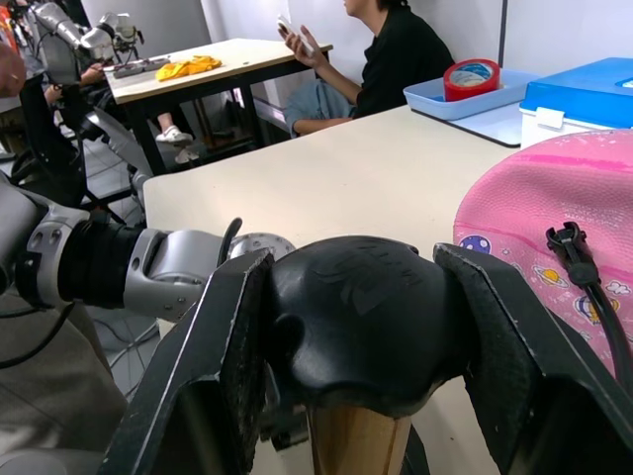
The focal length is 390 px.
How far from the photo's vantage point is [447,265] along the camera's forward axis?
88 millimetres

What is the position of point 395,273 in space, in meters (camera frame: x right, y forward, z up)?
(0.016, 0.077, -0.008)

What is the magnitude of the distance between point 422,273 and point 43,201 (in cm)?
29.2

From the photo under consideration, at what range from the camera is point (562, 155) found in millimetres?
217

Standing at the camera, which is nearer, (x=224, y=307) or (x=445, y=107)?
(x=224, y=307)

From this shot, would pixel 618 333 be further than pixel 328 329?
Yes

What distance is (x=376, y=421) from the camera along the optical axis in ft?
0.24

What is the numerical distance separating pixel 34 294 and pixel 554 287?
32.5 centimetres

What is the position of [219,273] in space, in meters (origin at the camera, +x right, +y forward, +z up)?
(-0.020, 0.078, -0.008)

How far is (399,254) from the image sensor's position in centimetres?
8.4

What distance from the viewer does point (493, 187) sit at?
25.5cm

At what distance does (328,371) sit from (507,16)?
1.03m

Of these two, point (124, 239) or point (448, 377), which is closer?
point (448, 377)

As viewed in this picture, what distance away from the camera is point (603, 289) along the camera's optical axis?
0.653ft

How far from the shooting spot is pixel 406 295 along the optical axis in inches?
2.88

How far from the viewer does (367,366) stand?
0.214 ft

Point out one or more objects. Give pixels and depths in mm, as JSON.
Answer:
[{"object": "black fitting", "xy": [569, 247], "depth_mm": 198}]

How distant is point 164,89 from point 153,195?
28.15 inches
